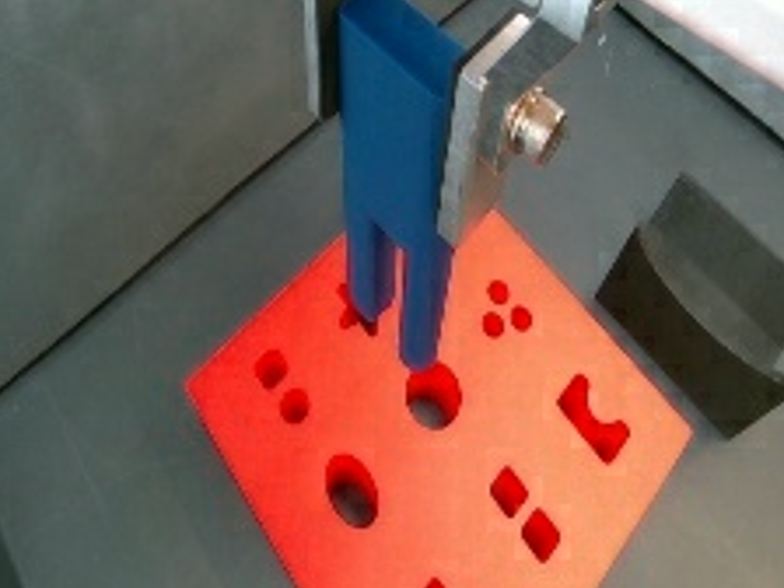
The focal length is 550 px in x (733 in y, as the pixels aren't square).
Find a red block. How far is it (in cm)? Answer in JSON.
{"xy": [446, 526], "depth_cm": 31.7}
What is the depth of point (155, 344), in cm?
41.4
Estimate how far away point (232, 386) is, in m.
0.350
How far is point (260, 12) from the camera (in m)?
0.460
